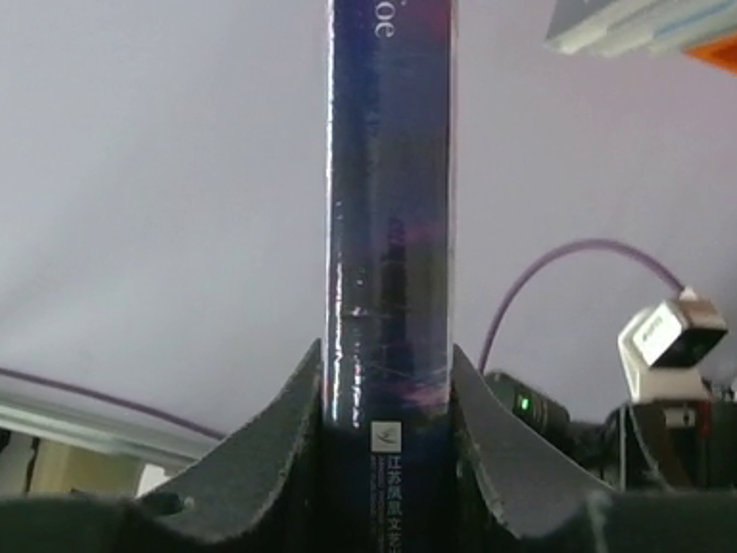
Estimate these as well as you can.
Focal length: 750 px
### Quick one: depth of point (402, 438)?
10.2 centimeters

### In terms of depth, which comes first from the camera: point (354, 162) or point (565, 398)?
Point (354, 162)

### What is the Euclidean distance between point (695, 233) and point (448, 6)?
84.0 centimeters

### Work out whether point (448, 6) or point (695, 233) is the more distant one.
Point (695, 233)

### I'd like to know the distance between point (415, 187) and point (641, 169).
78.9 centimeters

